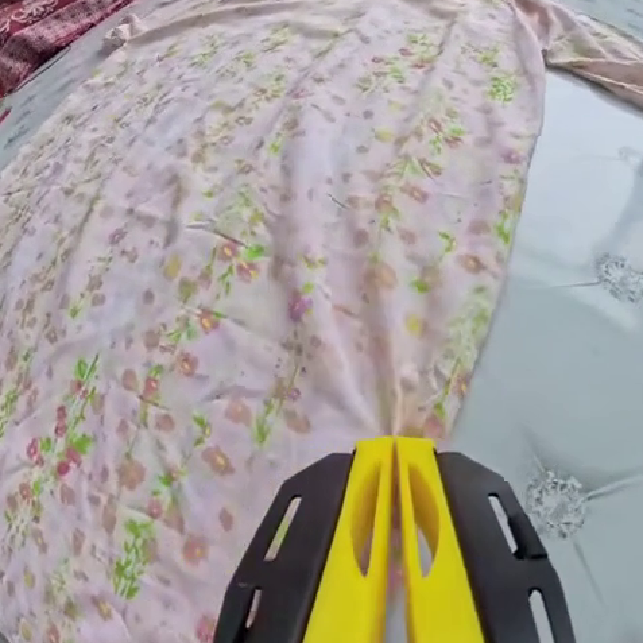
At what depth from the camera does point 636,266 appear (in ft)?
0.609

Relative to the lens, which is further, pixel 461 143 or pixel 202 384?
pixel 461 143

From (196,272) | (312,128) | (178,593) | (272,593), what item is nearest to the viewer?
(272,593)

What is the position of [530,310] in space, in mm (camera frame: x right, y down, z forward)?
(110, -12, 186)

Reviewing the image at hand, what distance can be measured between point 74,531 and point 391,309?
0.223 m

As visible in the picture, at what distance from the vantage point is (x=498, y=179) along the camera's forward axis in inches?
8.88

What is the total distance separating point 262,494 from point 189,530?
0.144 feet

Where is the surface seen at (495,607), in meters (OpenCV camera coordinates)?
(0.031, 0.050, 0.049)

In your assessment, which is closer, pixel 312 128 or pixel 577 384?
pixel 577 384

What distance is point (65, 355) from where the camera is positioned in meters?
0.238

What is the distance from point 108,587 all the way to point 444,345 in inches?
8.98

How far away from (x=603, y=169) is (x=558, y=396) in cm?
18.6

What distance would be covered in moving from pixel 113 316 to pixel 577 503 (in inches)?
11.49

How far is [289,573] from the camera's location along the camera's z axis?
0.064 meters

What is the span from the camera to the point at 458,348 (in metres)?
0.183

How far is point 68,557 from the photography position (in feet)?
0.560

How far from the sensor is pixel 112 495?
7.15 inches

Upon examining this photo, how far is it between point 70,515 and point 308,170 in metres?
0.262

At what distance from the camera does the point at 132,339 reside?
0.224m

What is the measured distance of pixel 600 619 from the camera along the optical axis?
105 mm

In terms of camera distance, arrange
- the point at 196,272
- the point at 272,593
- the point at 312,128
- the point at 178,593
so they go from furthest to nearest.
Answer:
the point at 312,128, the point at 196,272, the point at 178,593, the point at 272,593

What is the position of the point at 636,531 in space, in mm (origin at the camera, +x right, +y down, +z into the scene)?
(155, 90, 120)

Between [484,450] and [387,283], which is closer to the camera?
[484,450]
